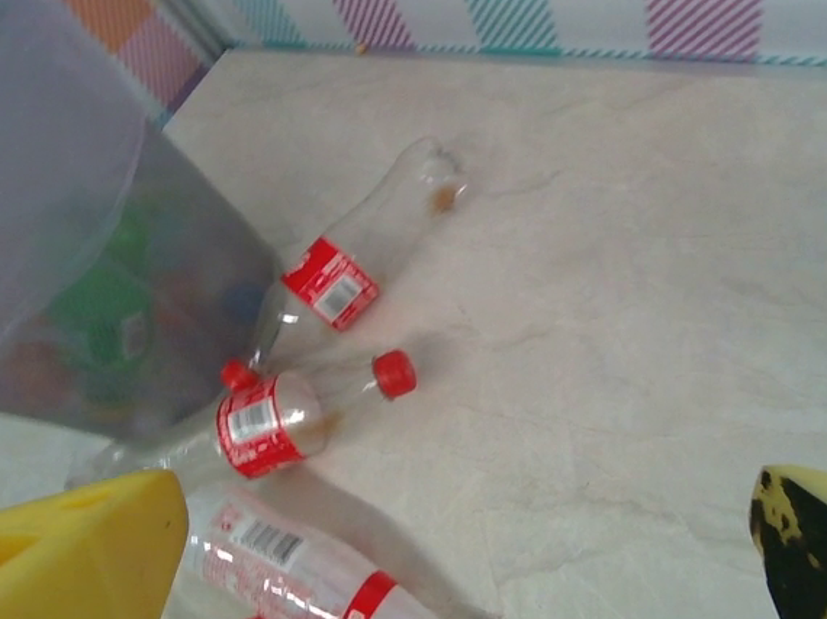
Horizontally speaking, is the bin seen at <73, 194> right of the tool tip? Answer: nope
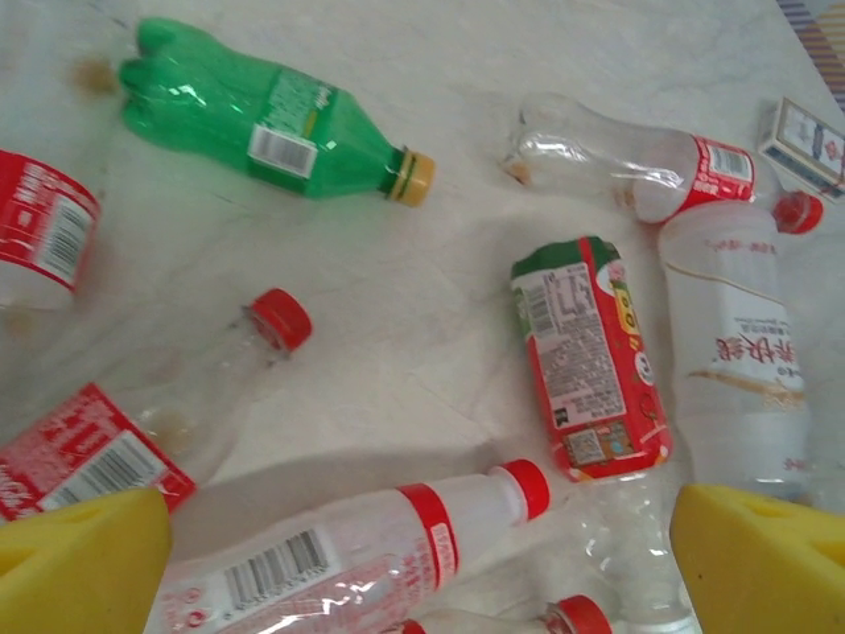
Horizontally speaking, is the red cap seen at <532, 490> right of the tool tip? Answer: yep
